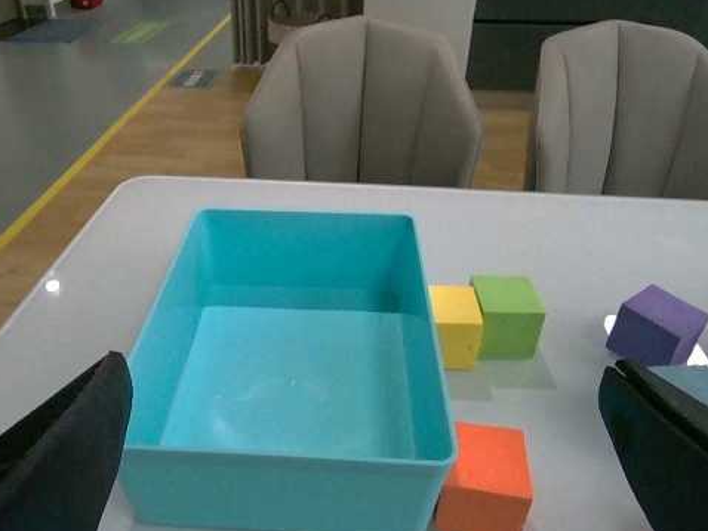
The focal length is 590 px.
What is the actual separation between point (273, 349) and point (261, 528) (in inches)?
7.89

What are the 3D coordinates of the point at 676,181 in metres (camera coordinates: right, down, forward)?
(0.621, -0.164, 1.184)

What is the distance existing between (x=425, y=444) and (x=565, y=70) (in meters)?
0.867

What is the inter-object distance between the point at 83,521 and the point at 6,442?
1.9 centimetres

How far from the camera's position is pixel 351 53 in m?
1.070

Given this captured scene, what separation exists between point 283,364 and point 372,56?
2.265 ft

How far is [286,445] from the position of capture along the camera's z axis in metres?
0.503

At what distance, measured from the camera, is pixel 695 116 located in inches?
44.51

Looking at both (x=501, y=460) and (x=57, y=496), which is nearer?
(x=57, y=496)

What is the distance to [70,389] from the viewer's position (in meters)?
0.084

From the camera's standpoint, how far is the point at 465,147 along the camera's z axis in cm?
106.6

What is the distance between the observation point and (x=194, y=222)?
2.011 feet

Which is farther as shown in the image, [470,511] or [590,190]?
[590,190]

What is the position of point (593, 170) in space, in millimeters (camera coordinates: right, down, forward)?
(461, -184, 1175)

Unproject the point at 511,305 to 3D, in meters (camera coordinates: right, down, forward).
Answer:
(0.150, 0.038, 0.581)

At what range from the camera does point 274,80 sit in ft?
3.489

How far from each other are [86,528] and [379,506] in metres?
0.357

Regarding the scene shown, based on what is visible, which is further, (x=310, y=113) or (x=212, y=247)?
(x=310, y=113)

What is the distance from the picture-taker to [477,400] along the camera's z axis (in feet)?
1.854

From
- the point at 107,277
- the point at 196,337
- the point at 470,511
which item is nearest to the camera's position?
the point at 470,511

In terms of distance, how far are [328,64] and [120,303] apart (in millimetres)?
623

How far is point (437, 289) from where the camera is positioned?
0.599 meters

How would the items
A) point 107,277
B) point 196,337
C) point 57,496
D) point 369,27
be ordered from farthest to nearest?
point 369,27 > point 107,277 > point 196,337 > point 57,496
